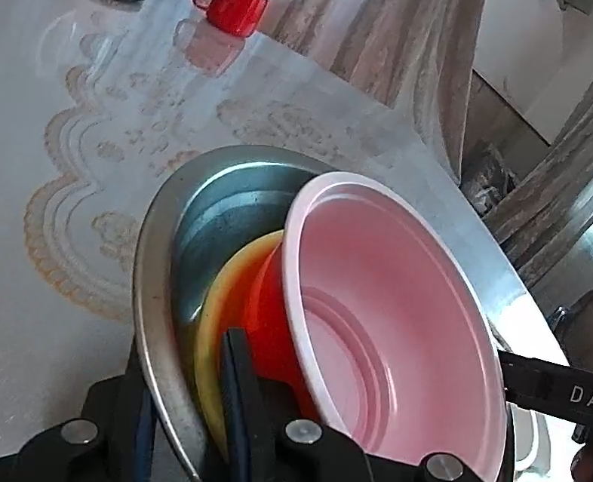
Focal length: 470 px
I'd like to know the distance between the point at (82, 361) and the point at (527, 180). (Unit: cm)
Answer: I'd say 278.7cm.
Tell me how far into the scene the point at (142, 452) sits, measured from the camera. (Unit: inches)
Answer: About 3.0in from the camera.
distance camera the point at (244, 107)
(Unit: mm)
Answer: Maybe 512mm.
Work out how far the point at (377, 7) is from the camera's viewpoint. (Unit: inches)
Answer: That's 70.5in.
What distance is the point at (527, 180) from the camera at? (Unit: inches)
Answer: About 98.7in.
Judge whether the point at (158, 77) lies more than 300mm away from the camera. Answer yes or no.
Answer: yes
